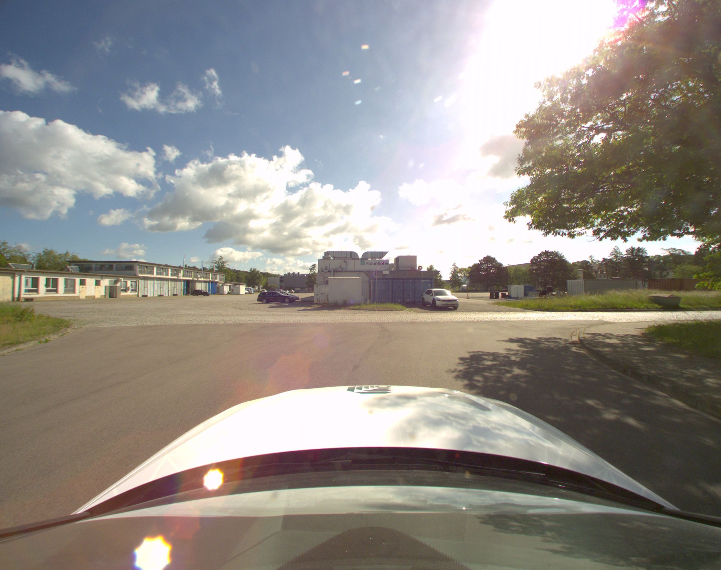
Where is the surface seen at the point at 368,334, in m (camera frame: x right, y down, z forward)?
(0.12, 1.68, 8.88)

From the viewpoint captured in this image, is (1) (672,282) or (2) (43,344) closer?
(2) (43,344)

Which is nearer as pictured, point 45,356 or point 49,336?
point 45,356

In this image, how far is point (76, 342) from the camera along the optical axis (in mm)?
8402

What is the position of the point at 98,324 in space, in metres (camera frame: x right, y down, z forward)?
(-13.28, 2.00, 13.40)

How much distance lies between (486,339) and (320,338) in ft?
16.5

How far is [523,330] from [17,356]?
1507 cm

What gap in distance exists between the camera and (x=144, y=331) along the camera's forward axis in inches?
409

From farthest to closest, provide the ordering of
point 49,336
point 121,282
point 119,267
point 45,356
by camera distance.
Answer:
point 119,267 → point 121,282 → point 49,336 → point 45,356

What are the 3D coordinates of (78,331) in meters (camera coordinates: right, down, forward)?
(-11.69, 1.92, 10.97)

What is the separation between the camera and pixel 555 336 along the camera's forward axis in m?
8.76

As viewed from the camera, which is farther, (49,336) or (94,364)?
(49,336)

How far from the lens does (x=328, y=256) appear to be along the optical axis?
36.0 m

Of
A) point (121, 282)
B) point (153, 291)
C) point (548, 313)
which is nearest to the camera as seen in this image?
point (548, 313)

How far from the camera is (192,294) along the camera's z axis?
68.2 metres

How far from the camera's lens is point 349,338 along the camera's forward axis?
838 cm

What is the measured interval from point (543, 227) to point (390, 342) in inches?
321

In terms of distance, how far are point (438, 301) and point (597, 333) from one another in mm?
12422

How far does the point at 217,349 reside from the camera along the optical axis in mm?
6856

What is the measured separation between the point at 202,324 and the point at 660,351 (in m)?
15.2

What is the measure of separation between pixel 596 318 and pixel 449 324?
29.2 ft

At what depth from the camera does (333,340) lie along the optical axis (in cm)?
783

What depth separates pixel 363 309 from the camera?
21638 millimetres
